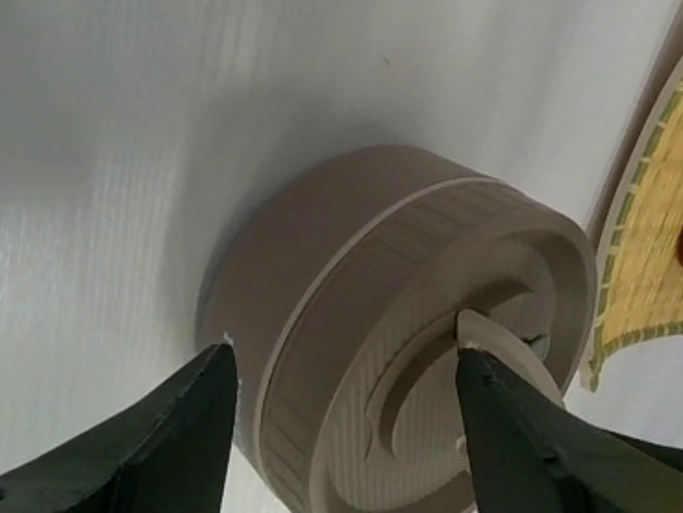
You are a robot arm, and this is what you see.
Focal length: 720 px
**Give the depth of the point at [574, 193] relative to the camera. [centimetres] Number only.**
31.5

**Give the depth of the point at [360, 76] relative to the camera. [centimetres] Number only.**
20.9

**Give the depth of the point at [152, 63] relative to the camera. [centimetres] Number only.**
16.8

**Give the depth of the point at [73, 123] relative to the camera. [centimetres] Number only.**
16.2

